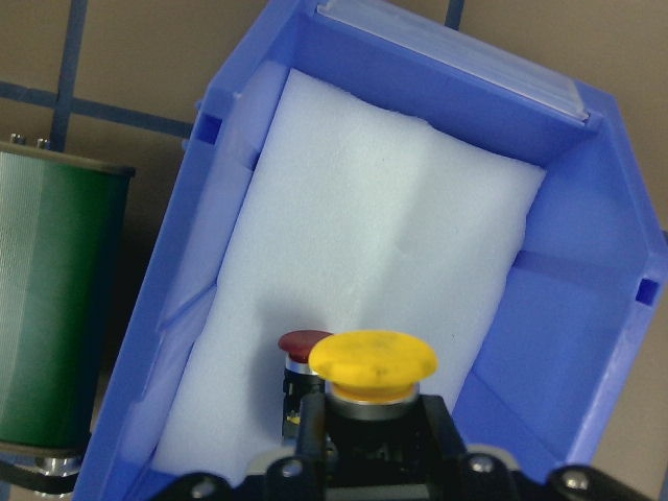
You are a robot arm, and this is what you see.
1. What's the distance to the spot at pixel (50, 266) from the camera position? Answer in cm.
24.9 cm
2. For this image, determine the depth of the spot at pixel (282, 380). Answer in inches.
12.1 in
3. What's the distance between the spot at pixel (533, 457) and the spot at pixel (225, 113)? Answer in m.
0.210 m
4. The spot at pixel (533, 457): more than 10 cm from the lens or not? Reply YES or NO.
YES
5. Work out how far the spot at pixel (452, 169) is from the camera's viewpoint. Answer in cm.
30.2 cm
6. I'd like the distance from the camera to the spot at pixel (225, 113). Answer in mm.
185 mm
